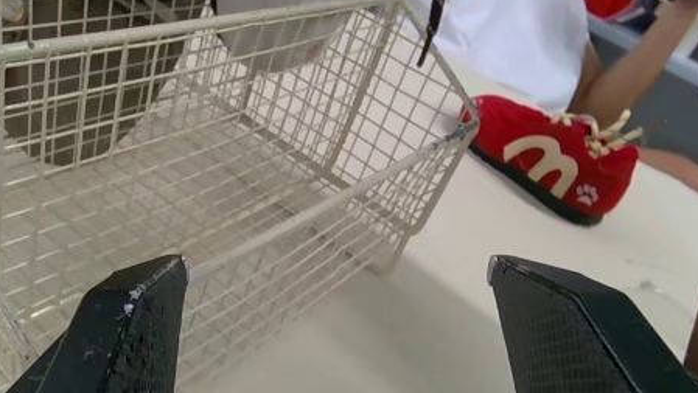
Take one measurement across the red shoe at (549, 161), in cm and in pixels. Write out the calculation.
Real size ≈ 13.0 cm
Edge pixels: (475, 153), (632, 172)
Size in pixels = √((632 - 475)² + (172 - 153)²) = 158 px
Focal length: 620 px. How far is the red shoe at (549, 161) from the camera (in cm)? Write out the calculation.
Depth = focal length · real size / size in pixels = 620 · 13.0 / 158 = 51.0 cm
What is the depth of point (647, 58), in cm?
112.7
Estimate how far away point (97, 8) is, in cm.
28.5
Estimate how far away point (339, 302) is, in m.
0.355
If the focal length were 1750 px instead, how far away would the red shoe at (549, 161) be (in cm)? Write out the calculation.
Depth = focal length · real size / size in pixels = 1750 · 13.0 / 158 = 144.0 cm
